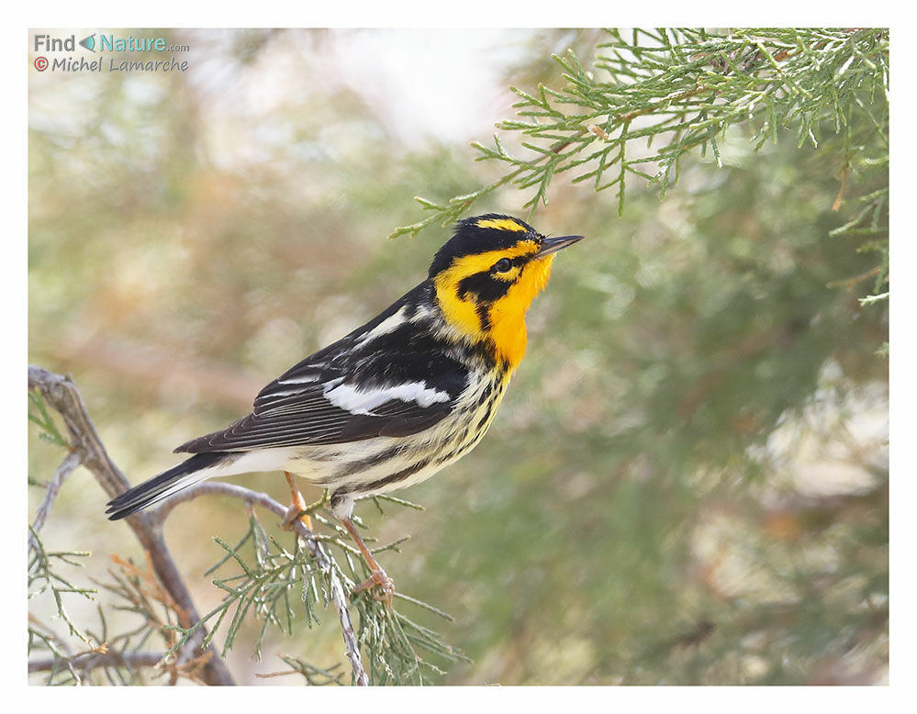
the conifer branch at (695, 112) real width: 6.6 centimetres
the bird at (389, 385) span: 11.8 centimetres
